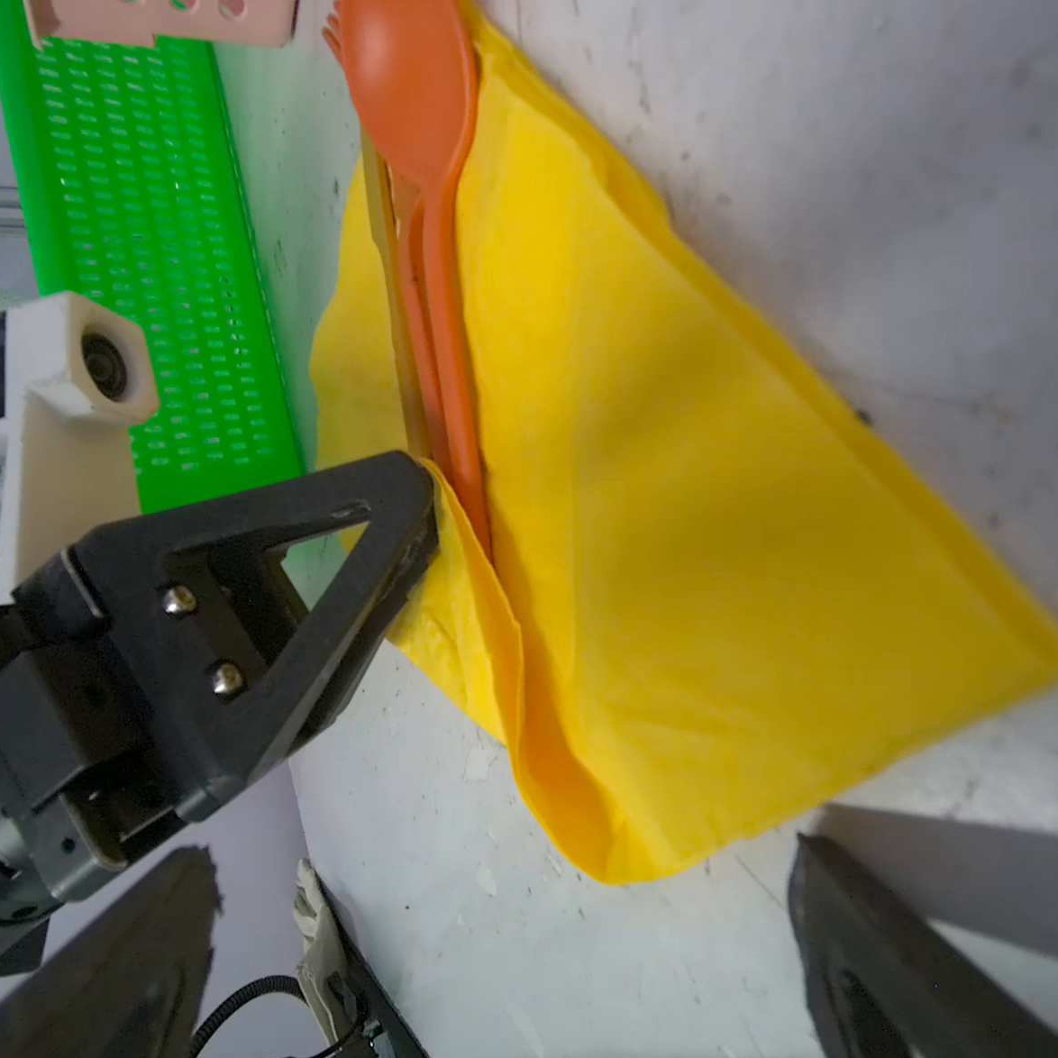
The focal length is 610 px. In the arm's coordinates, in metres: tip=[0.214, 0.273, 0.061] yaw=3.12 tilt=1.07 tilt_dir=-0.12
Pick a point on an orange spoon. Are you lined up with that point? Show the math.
Orange spoon: at (402, 39)
Where the gripper would land if lowered straight down: (646, 789)
Offset right in the picture ≈ -0.087 m
Offset up in the picture ≈ 0.124 m
Picture right, in the arm's axes = (cos(yaw), sin(yaw)) = (cos(3.12), sin(3.12)) = (-1.000, 0.022)
Picture up, in the arm's axes = (-sin(yaw), cos(yaw)) = (-0.022, -1.000)
Move = offset right × picture right + offset up × picture up = -0.087 × (-1.000, 0.022) + 0.124 × (-0.022, -1.000) = (0.084, -0.126) m
Goal = tip + move = (0.214, 0.273) + (0.084, -0.126) = (0.298, 0.147) m
Distance to move = √(0.084² + (-0.126)²) = 0.151 m
Lined up (within 0.02 m)? 0.151 ≥ 0.02, so no
